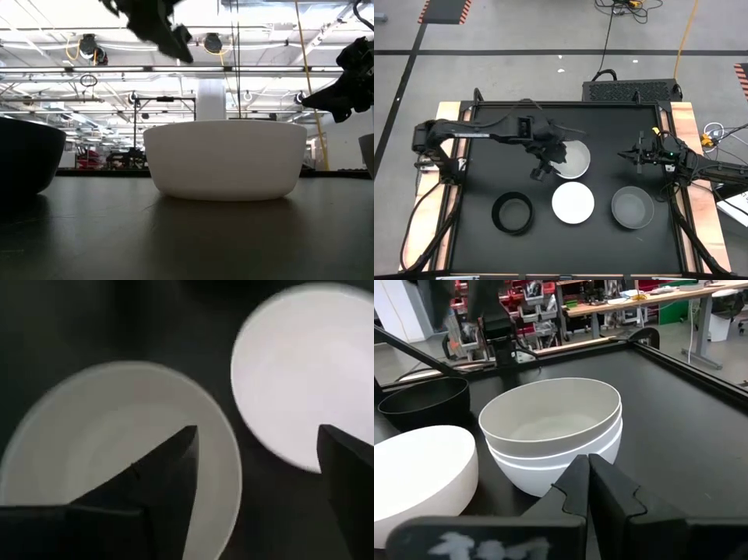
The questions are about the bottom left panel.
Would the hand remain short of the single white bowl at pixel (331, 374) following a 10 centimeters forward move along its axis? yes
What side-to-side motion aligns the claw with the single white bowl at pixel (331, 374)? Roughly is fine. right: 9 centimeters
